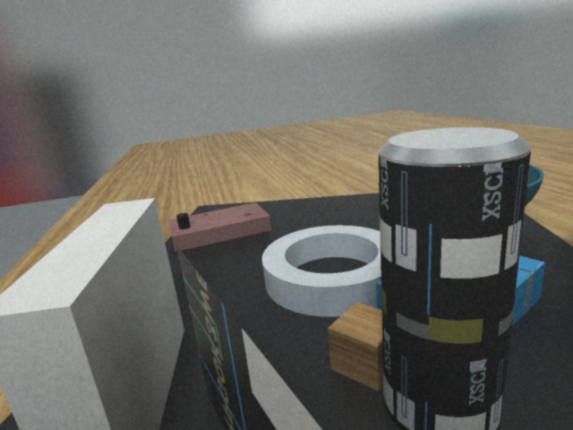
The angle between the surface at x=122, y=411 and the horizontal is 90 degrees.
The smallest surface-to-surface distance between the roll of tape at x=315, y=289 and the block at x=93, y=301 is 7 centimetres.
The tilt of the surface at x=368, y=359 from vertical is 0 degrees.
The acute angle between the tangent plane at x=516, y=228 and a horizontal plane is 89 degrees.
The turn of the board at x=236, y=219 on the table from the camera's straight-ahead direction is 72 degrees.
